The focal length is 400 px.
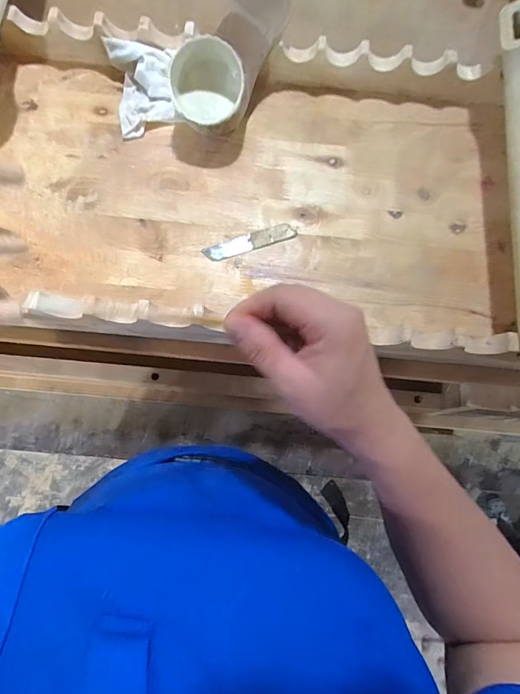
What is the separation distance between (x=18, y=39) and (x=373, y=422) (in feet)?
1.863

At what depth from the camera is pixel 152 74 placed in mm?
458

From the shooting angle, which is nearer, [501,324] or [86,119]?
[501,324]

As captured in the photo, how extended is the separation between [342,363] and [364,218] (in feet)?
0.932

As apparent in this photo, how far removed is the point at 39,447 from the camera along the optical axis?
571 millimetres

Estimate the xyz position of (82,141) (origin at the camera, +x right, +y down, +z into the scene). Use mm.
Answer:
(-204, -236, 465)

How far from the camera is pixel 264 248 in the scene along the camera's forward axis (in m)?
0.440

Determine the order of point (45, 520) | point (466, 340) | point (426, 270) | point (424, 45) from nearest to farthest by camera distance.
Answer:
point (45, 520)
point (466, 340)
point (426, 270)
point (424, 45)

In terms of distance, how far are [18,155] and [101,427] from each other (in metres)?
0.357

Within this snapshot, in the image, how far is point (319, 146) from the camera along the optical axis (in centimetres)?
47.1

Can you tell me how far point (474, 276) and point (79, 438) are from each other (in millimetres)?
549

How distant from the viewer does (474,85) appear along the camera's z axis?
0.467m

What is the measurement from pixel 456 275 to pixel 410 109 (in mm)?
215

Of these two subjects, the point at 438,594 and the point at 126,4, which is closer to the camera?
the point at 438,594

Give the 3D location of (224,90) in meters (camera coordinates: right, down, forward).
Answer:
(-0.040, -0.286, 0.451)

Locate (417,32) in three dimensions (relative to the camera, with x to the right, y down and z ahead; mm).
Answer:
(211, -421, 538)

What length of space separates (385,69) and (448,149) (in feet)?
0.379

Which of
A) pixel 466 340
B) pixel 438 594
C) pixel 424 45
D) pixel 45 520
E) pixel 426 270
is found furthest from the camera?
pixel 424 45

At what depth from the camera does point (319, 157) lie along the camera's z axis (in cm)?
46.7

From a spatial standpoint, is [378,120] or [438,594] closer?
[438,594]

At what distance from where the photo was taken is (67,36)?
45.5 cm

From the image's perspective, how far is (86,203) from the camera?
17.60 inches

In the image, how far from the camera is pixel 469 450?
581mm
